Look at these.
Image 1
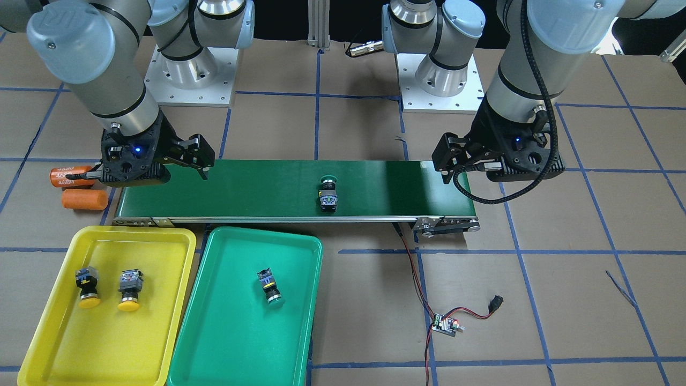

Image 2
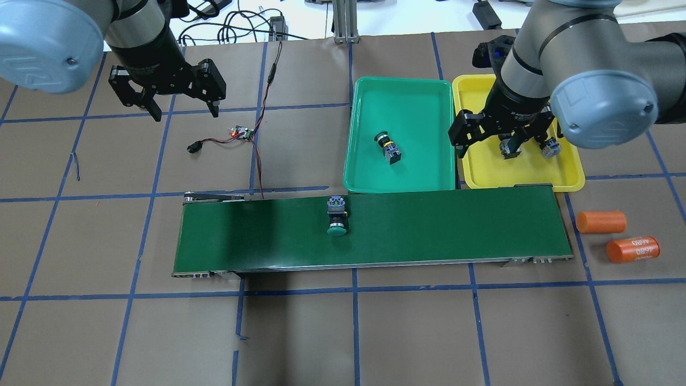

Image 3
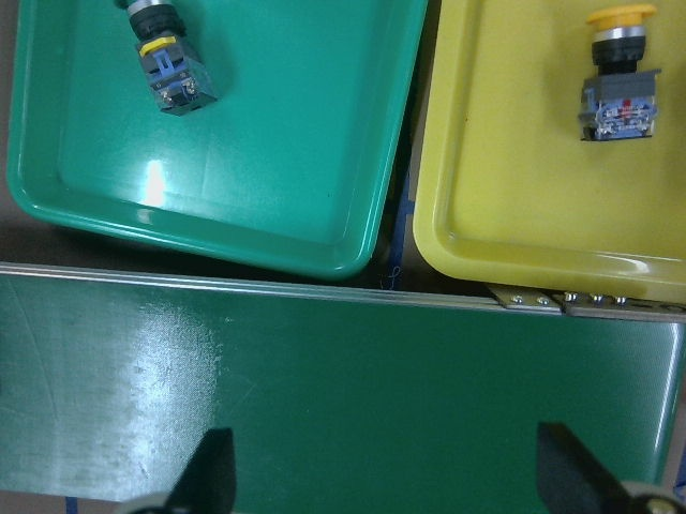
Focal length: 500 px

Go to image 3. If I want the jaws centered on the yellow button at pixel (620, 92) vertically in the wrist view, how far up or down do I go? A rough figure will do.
6 inches up

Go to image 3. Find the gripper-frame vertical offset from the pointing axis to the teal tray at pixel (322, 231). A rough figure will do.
2 inches up

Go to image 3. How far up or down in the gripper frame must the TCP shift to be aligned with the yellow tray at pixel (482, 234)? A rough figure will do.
2 inches up

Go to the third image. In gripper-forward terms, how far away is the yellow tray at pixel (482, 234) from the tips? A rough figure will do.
about 8 inches

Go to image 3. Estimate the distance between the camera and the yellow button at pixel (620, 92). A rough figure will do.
about 12 inches

